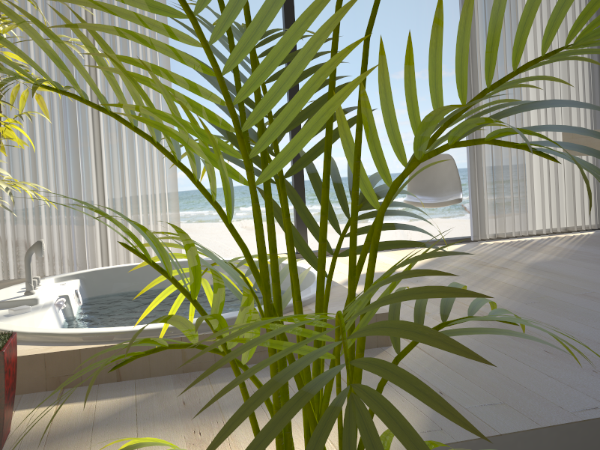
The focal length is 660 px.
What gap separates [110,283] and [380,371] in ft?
10.9

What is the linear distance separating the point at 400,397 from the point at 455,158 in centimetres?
1358

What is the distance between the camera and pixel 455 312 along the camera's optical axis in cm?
292

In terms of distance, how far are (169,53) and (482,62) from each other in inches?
176

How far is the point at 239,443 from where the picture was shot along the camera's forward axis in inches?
67.6

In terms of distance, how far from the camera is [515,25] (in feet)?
15.7

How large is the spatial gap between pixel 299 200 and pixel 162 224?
341 centimetres

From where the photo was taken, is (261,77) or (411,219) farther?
(411,219)

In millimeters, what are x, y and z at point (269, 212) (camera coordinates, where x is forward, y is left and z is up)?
(814, 38, 16)

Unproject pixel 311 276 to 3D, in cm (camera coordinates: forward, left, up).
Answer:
(318, -6, -24)

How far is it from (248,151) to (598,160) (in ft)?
16.1

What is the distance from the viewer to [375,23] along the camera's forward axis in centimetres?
1473

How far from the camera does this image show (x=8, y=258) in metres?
4.04

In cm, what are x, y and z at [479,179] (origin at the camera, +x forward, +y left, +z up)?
(485, -130, 33)

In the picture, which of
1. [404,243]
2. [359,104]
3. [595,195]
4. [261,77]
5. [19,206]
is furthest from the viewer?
[595,195]

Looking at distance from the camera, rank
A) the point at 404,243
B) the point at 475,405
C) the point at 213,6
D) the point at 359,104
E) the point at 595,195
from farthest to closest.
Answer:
the point at 213,6
the point at 595,195
the point at 475,405
the point at 404,243
the point at 359,104

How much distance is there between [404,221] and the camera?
49.9ft

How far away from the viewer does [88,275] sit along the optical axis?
11.8ft

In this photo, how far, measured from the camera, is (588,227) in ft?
16.7

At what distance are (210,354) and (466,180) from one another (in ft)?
44.1

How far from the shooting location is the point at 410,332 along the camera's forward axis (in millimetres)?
530
